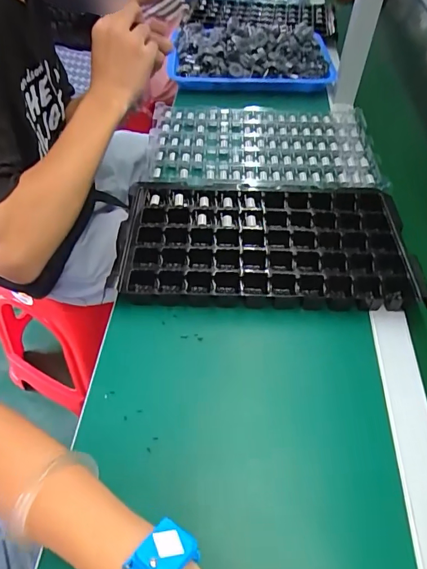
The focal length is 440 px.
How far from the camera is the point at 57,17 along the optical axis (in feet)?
4.641

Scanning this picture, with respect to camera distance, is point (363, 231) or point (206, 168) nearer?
point (363, 231)

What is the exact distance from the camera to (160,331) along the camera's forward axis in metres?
0.483

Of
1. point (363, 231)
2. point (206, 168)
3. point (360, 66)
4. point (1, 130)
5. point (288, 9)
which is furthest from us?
point (288, 9)

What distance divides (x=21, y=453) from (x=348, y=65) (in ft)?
2.579

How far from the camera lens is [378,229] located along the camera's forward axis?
555mm

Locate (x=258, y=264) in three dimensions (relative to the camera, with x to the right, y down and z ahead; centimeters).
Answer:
(5.5, -2.4, 52.5)

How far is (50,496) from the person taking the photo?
0.293m

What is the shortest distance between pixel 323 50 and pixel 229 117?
300 millimetres

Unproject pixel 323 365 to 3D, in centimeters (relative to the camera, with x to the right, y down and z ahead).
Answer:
(11.7, 8.6, 46.4)

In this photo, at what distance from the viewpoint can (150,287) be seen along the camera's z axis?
20.10 inches

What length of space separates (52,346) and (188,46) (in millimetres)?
933

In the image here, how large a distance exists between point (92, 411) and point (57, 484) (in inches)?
5.10

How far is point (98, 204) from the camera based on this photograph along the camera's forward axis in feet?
2.571

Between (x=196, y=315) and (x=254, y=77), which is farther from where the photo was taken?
(x=254, y=77)

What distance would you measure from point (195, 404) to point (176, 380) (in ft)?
0.109

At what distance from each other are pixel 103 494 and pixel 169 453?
0.351ft

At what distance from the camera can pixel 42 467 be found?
0.982ft

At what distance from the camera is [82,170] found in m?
0.499

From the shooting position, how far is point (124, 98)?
51.9 cm

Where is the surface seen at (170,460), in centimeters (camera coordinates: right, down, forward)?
(-3.9, 16.0, 39.7)

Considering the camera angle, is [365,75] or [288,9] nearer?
[365,75]

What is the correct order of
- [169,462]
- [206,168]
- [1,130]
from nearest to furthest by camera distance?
1. [169,462]
2. [1,130]
3. [206,168]
